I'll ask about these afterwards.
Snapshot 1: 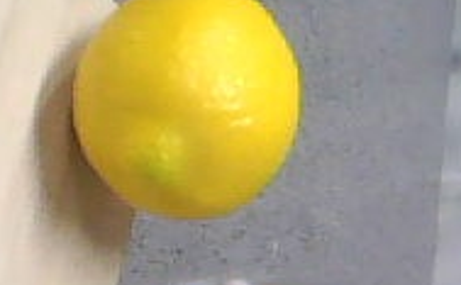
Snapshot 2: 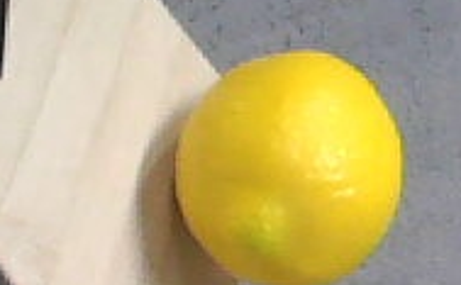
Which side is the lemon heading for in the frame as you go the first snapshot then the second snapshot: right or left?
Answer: right
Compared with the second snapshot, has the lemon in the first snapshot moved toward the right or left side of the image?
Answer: left
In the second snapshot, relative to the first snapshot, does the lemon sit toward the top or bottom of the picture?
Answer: bottom
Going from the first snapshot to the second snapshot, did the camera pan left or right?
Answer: left
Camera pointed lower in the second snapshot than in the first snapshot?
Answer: no
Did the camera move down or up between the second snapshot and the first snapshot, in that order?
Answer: down
